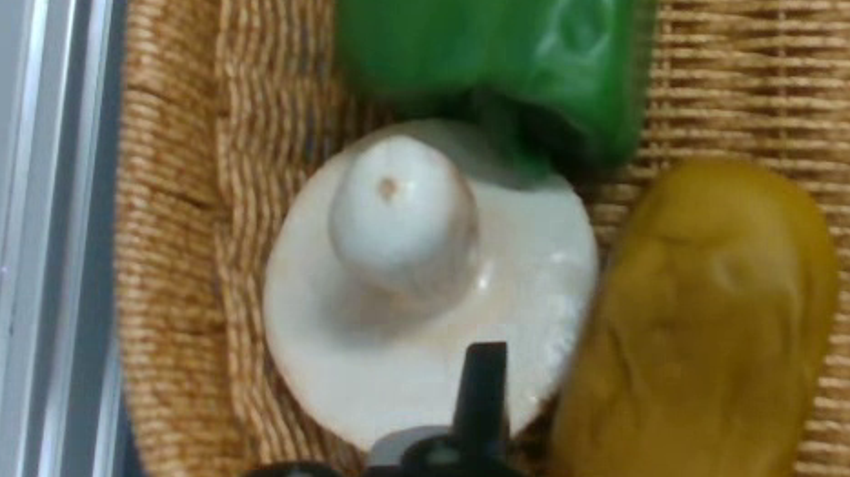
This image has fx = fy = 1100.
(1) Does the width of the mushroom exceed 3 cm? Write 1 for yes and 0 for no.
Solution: 1
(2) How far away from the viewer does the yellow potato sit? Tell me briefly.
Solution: The camera is separated from the yellow potato by 20.8 cm.
